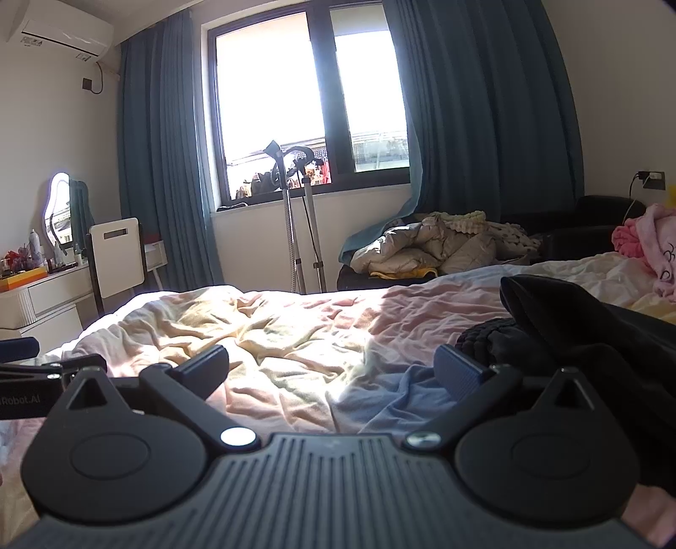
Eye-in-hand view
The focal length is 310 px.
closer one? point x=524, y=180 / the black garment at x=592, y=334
black garment at x=592, y=334

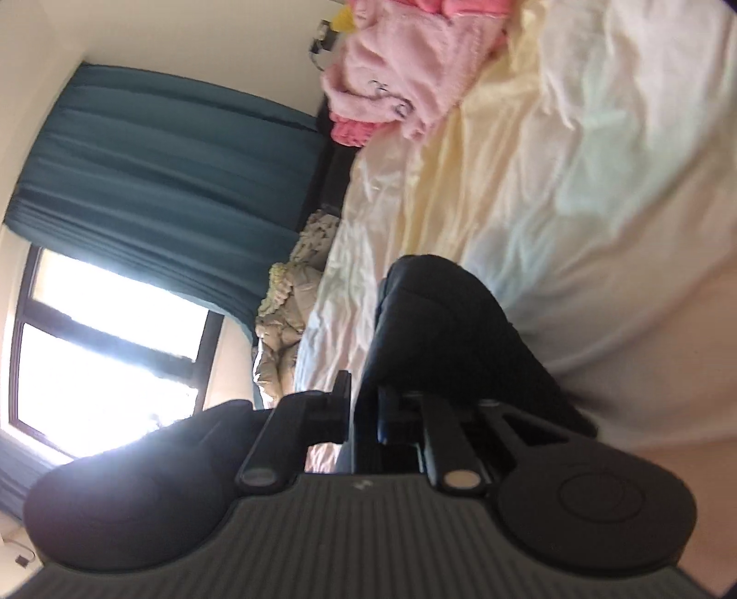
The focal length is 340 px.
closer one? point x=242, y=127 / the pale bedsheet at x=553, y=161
pale bedsheet at x=553, y=161

